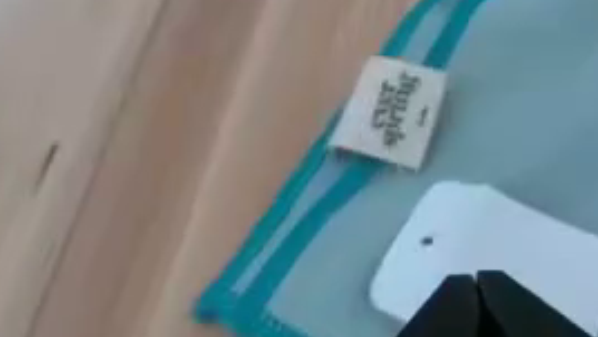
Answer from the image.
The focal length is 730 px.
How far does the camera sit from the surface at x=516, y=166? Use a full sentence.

The z-distance from the camera to the surface at x=516, y=166 is 17.3 cm.

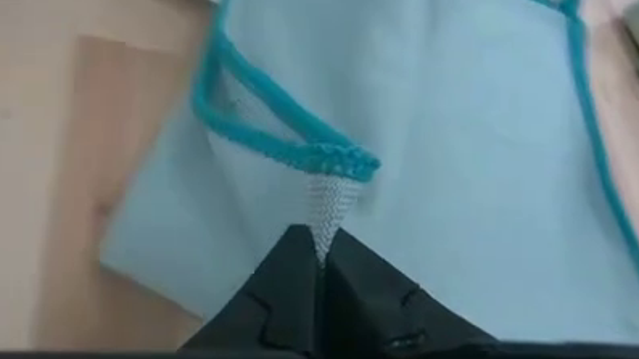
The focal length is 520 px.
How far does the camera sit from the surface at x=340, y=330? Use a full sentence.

The z-distance from the camera to the surface at x=340, y=330 is 8.1 cm.

